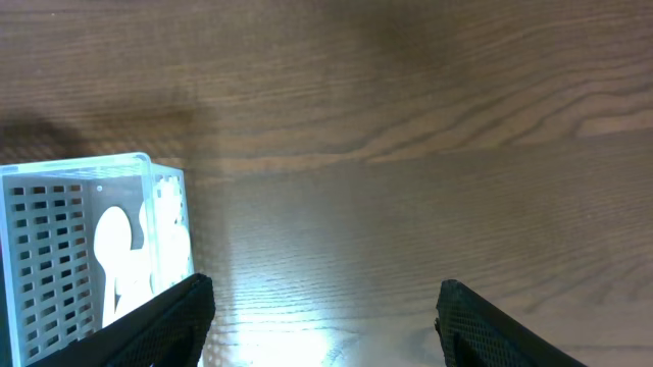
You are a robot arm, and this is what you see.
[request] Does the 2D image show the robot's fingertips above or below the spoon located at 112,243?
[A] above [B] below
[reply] B
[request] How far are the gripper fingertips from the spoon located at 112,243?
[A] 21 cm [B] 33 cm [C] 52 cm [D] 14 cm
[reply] B
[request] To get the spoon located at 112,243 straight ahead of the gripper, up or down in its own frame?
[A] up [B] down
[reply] B
